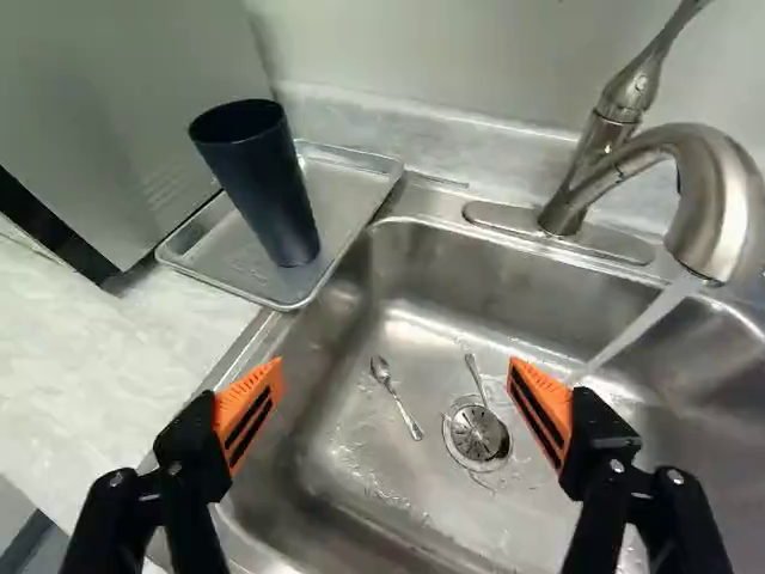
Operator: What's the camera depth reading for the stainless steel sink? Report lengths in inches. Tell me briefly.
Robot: The depth of the stainless steel sink is 17.0 in.
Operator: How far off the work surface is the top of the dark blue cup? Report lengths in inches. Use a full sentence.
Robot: Measured up from the work surface, the highest point of the dark blue cup is at 6.6 in.
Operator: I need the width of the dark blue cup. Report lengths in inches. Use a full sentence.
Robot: Side to side, the width of the dark blue cup is about 3.0 in.
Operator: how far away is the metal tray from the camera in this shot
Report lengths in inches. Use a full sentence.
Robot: The range from the camera to the metal tray is 18.8 in.
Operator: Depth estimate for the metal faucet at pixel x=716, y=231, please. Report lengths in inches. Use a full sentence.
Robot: The range from the camera to the metal faucet at pixel x=716, y=231 is 6.0 in.
